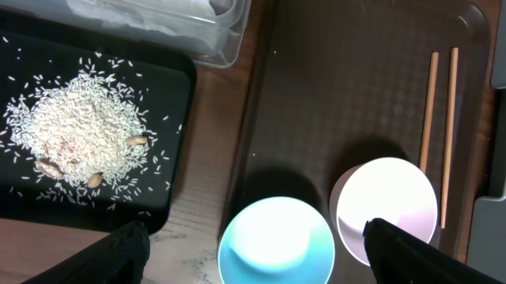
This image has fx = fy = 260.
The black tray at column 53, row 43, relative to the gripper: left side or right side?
left
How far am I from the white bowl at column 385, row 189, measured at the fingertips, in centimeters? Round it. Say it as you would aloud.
twenty-seven centimetres
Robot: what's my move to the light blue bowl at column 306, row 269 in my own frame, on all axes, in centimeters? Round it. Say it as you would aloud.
six centimetres to the right, eighteen centimetres down, twelve centimetres forward
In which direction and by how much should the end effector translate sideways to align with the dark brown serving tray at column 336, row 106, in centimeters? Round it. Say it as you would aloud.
ten centimetres to the right
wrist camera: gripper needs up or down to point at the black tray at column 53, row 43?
up
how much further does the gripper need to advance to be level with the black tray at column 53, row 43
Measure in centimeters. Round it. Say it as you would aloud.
twenty-two centimetres
